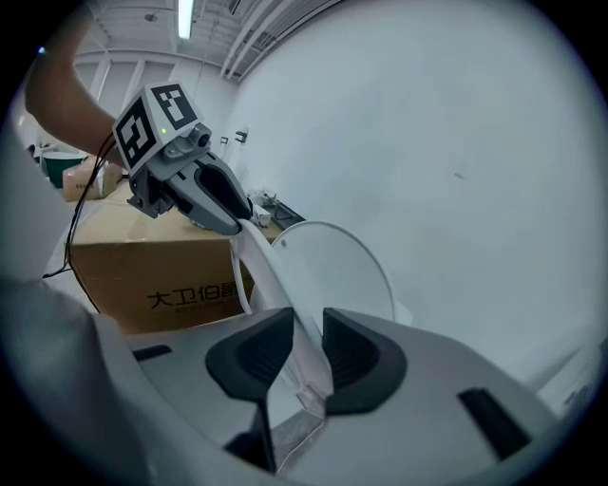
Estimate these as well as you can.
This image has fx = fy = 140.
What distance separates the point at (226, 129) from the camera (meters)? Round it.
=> Maybe 2.12 m.
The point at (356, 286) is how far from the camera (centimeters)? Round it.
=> Approximately 21 cm.
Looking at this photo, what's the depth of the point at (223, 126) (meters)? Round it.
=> Depth: 2.34 m.
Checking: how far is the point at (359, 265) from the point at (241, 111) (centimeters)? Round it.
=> That's roughly 249 cm.
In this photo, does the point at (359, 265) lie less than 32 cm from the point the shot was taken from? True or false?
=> True
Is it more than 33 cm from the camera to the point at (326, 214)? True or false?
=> True
